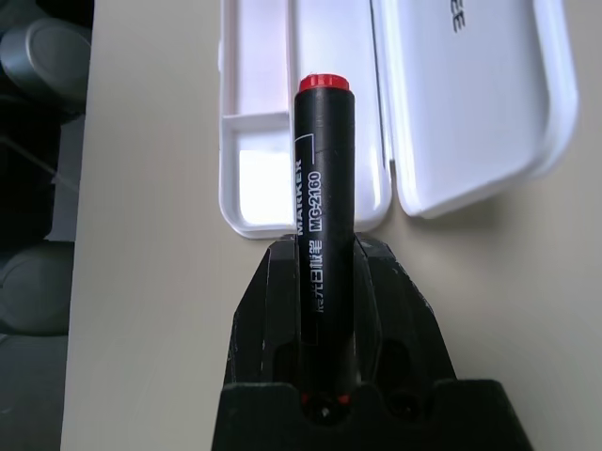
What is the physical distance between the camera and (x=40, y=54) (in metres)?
0.366

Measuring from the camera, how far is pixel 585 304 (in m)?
0.170

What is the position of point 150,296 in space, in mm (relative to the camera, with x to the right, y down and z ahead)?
(-78, 38, 201)

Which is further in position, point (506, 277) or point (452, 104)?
point (506, 277)

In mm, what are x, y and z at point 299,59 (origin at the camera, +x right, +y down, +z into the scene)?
(2, -94, 209)

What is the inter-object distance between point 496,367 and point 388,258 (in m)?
0.113

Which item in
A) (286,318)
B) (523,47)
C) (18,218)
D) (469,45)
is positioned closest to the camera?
(286,318)

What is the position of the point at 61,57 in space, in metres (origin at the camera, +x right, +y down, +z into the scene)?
(-0.241, -0.174, 0.379)

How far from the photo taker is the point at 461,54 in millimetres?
139

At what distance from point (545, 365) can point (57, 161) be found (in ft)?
1.545

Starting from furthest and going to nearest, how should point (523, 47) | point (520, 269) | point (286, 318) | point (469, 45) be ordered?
point (520, 269), point (469, 45), point (523, 47), point (286, 318)

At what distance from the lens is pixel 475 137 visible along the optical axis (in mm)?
129

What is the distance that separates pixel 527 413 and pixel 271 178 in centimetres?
16.5

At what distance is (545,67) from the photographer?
0.101 meters

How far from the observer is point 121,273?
205 mm

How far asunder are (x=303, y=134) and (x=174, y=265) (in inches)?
4.74

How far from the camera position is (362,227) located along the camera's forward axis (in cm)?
18.8

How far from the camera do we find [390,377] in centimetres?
7.8

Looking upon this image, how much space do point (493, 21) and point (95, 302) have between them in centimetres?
22.5

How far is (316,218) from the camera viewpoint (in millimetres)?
114

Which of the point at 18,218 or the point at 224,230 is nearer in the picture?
the point at 224,230

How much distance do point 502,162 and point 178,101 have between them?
0.178 metres
